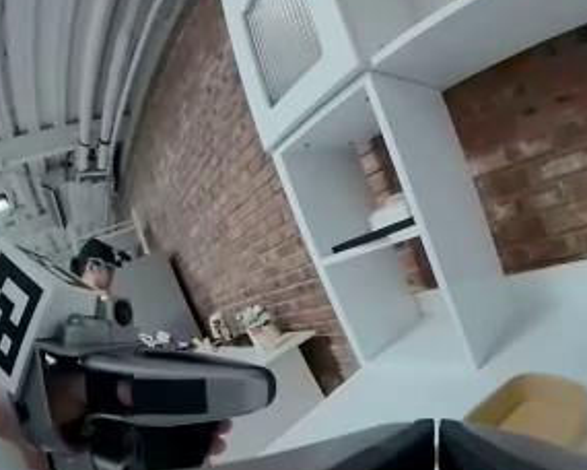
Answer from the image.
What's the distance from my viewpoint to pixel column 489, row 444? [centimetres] 6.7 centimetres from the camera.
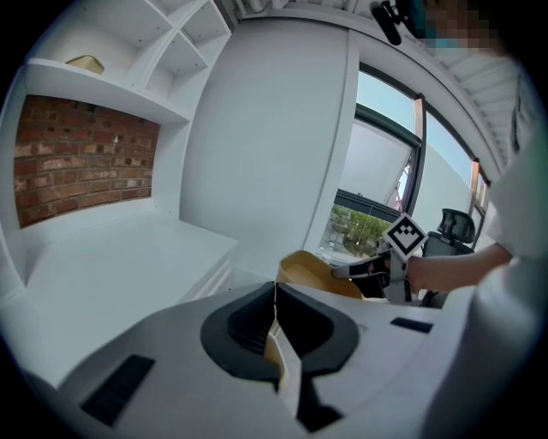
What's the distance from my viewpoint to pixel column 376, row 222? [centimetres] 115.2 centimetres from the camera.
